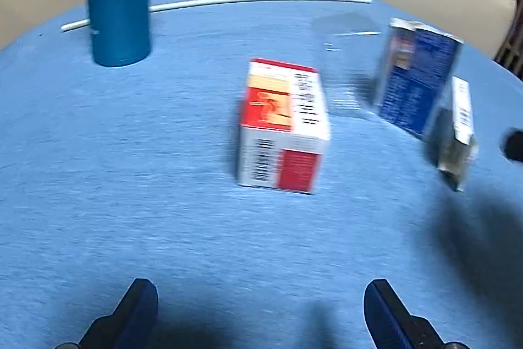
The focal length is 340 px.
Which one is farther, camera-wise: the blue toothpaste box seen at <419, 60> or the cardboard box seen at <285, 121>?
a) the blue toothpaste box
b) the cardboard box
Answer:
a
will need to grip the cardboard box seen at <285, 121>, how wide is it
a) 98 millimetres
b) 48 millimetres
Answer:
b
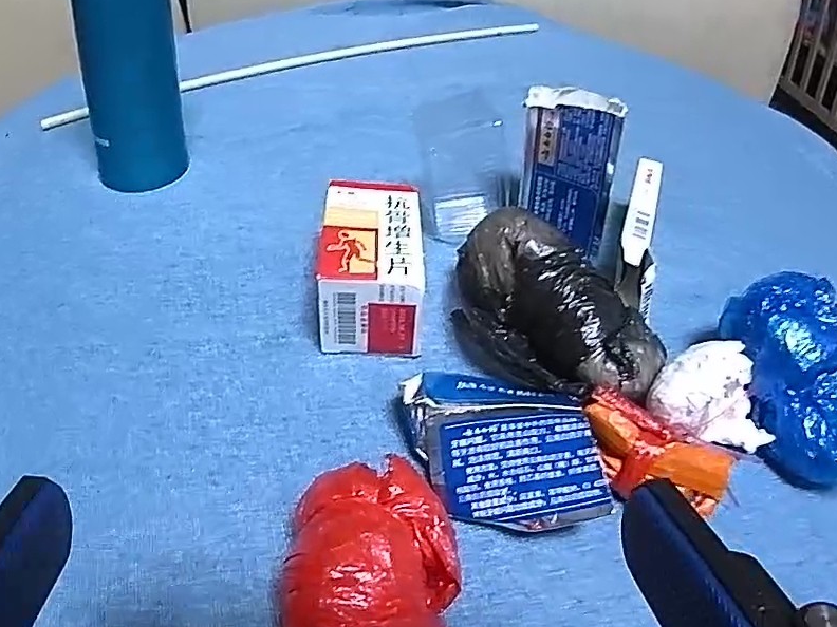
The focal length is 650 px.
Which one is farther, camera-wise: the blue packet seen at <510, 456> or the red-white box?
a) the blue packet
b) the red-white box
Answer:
b
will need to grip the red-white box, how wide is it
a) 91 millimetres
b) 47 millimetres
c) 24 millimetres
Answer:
b
